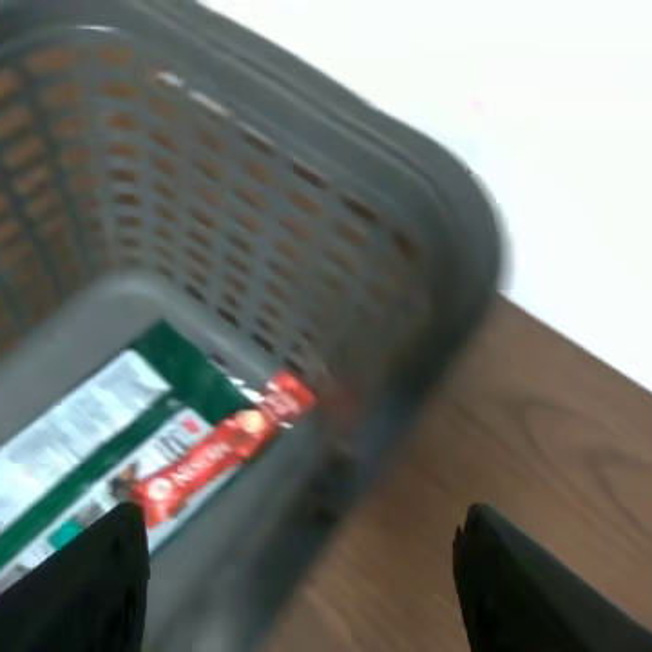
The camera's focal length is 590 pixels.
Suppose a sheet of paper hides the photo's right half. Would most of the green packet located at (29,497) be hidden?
no
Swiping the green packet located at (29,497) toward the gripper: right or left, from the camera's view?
right
